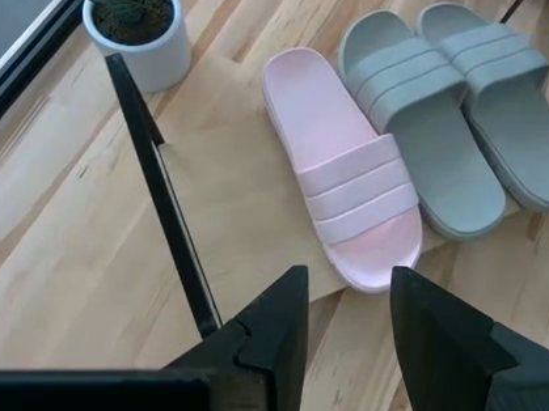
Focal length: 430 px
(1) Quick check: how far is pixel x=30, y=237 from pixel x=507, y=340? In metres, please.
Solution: 0.477
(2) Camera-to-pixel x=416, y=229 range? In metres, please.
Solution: 0.371
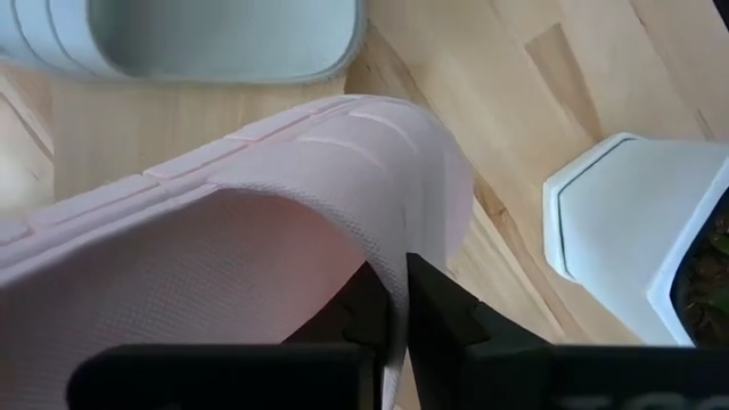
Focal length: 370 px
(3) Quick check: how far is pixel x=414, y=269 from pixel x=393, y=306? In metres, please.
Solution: 0.012
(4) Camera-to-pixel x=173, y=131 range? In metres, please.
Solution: 0.254
